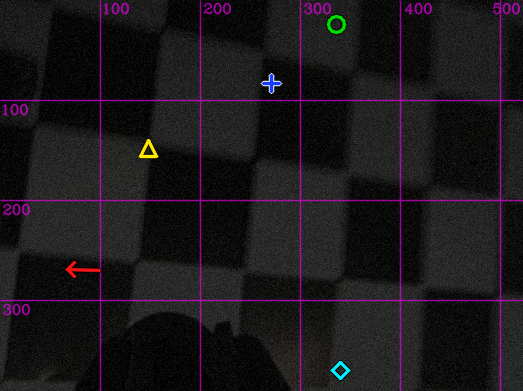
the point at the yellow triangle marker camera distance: 20.6 cm.
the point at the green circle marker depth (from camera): 23.8 cm.
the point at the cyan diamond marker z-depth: 23.6 cm.
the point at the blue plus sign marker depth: 22.5 cm.
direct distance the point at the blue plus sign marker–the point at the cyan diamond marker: 8.6 cm.
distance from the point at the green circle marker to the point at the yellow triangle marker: 7.4 cm.
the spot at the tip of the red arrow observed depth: 19.4 cm.
